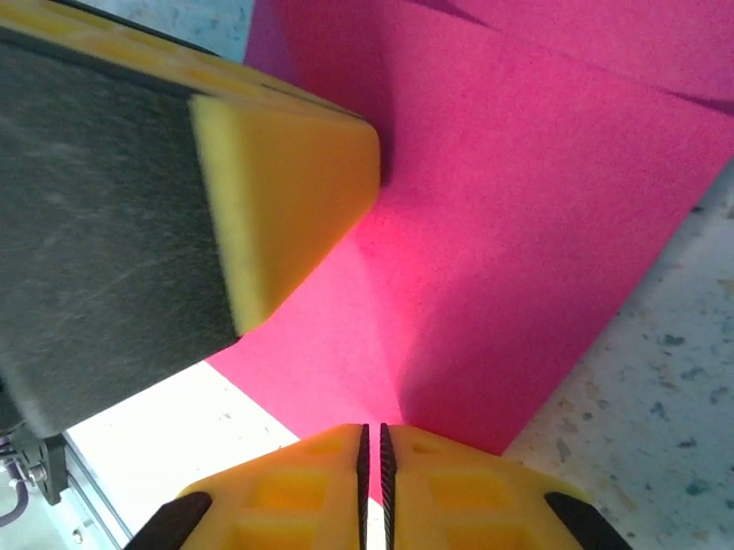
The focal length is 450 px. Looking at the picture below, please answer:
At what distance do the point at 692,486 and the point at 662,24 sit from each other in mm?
67

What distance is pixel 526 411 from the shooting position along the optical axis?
0.082m

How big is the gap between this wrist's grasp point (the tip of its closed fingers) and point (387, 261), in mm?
38

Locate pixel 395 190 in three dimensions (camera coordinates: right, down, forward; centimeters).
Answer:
(0.5, -1.7, 8.8)

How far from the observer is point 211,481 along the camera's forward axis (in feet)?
0.218

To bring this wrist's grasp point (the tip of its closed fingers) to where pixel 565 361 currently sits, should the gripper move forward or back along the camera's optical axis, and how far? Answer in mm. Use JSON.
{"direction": "back", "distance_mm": 18}

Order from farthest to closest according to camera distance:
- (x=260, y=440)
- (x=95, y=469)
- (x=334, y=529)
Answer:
(x=95, y=469) → (x=260, y=440) → (x=334, y=529)

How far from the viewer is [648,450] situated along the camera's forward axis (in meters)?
0.071

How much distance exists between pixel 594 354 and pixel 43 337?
0.081m

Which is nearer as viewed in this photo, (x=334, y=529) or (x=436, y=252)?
(x=334, y=529)

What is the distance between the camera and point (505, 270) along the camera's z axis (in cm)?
7.8

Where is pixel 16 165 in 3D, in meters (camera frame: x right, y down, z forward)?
(-0.037, -0.012, 0.047)

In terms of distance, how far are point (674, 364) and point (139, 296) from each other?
7.7cm

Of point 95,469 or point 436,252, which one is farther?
point 95,469

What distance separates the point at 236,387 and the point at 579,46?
126 mm

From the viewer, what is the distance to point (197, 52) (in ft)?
0.266

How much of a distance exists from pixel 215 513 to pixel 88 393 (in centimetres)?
2.6

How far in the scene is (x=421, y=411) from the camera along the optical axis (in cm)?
9.7

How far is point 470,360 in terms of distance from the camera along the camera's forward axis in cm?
8.6

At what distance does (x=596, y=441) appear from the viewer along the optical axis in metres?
0.076

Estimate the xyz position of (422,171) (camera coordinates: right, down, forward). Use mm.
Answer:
(10, -20, 83)

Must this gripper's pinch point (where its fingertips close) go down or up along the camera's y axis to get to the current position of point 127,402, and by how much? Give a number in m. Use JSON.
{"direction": "down", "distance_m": 0.021}

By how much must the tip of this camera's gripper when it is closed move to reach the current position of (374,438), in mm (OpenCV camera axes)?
(0, 3, 14)

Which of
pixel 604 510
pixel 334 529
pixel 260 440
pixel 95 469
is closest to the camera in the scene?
pixel 334 529

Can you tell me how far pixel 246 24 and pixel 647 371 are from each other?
108 millimetres

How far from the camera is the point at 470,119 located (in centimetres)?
7.5
